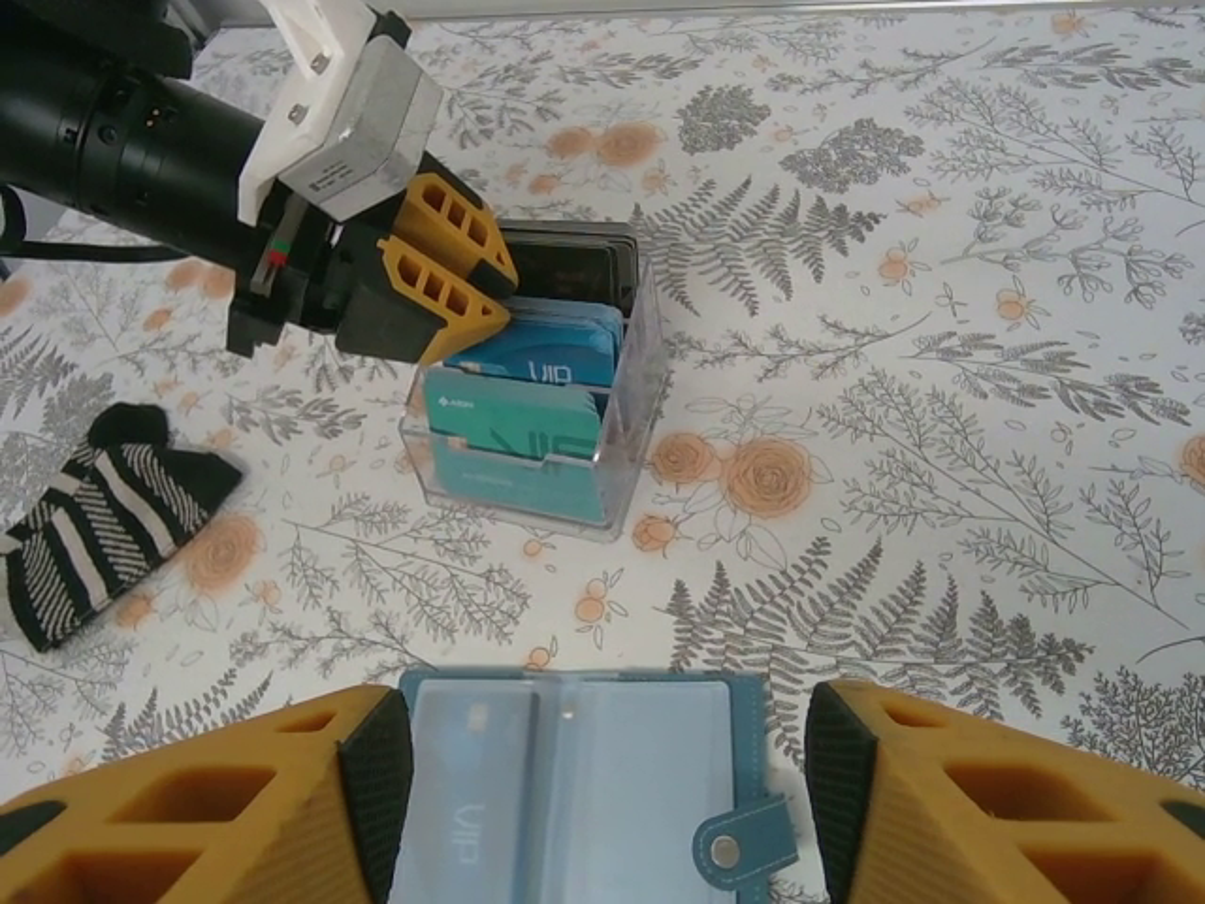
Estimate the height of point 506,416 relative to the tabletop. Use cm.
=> Approx. 4.7 cm
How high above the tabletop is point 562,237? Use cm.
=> Approx. 7.7 cm
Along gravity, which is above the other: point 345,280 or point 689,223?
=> Point 345,280
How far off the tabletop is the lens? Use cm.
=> Approx. 30.8 cm
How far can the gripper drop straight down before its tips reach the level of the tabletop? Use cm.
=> Approx. 21.3 cm
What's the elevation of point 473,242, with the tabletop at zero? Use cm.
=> Approx. 10.6 cm
